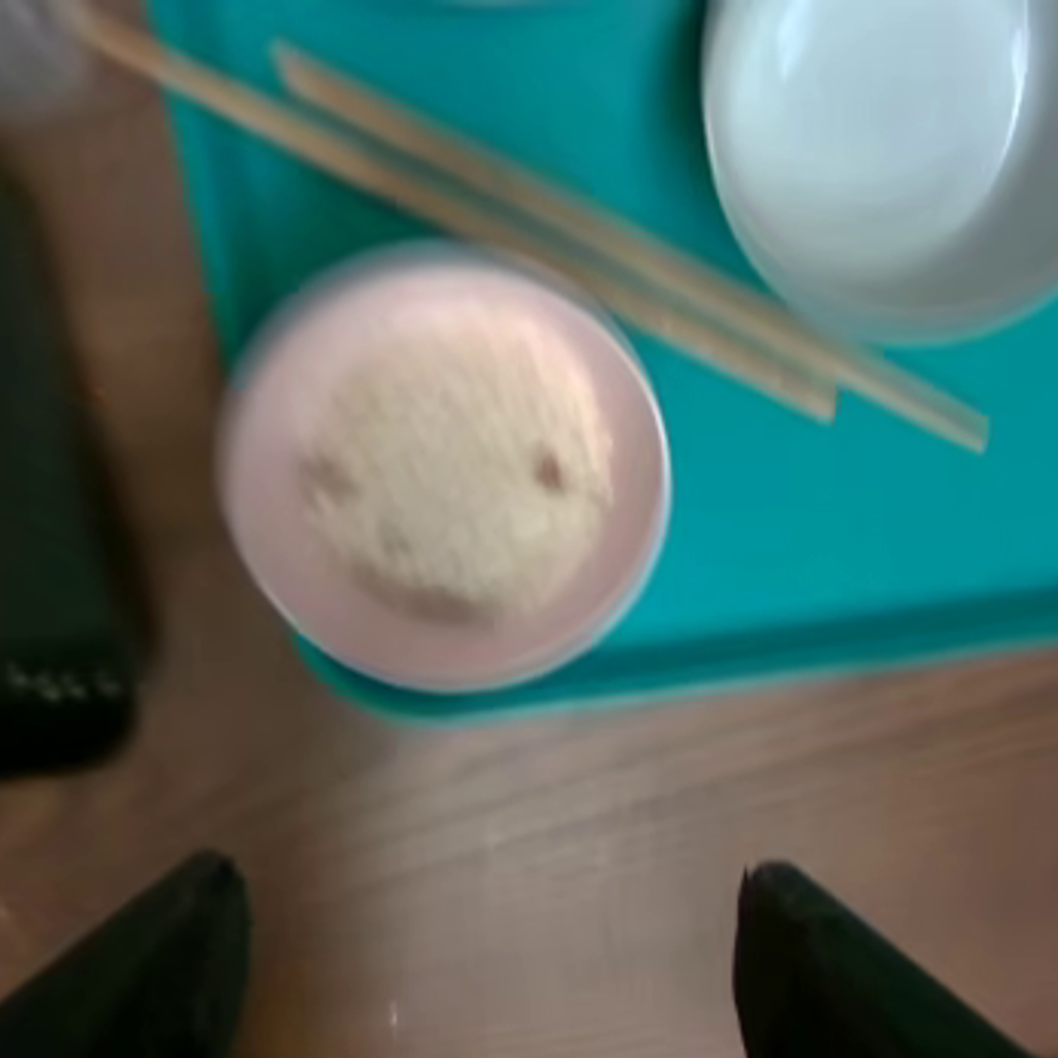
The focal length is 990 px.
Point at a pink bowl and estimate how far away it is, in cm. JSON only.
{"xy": [422, 654], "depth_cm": 30.1}
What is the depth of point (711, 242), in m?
0.298
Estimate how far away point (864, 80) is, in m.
0.280
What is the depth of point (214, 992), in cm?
8.6
